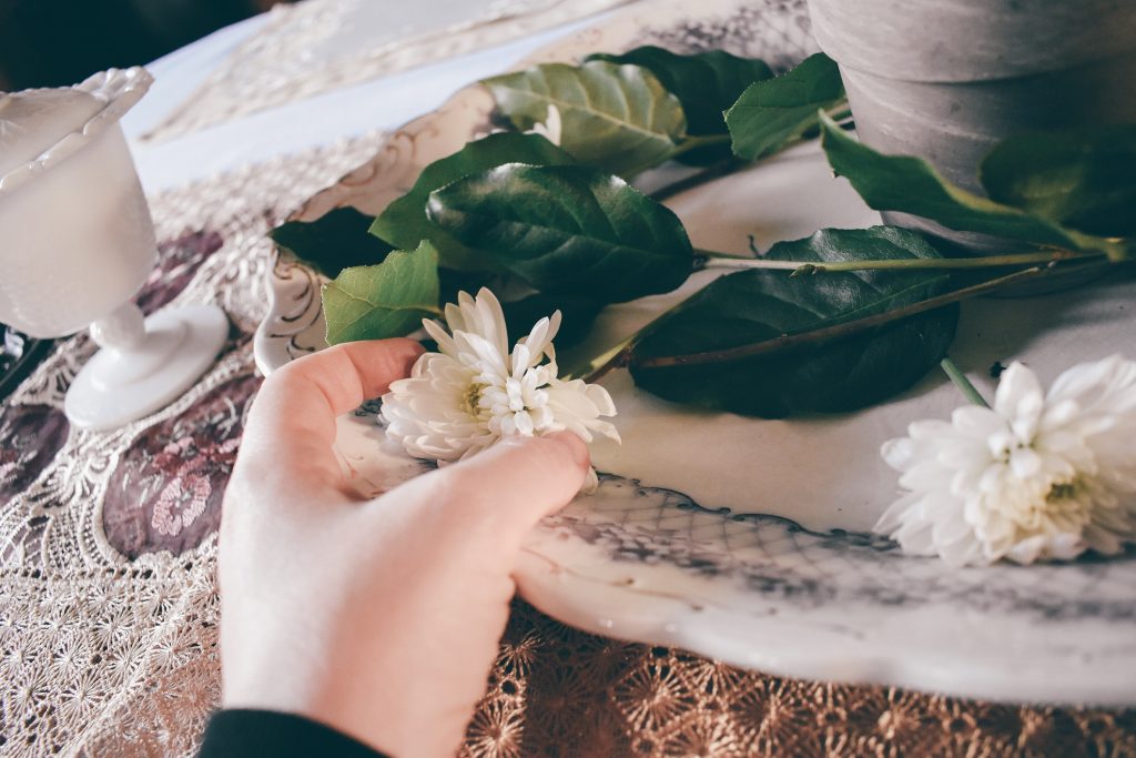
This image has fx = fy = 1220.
Q1. will need to grip the green leaf at column 797, row 315, how wide is it
I need it in centimetres. Roughly is fine. Leave out the unit.
A1. 5

Q2. Check the length of the green leaf at column 797, row 315. I need it in centimetres. Roughly is fine. Leave out the unit.
A2. 10

Q3. From where this photo was taken, how far away is the green leaf at column 797, row 315, in centimetres? Roughly is fine. Leave out the unit.
A3. 36

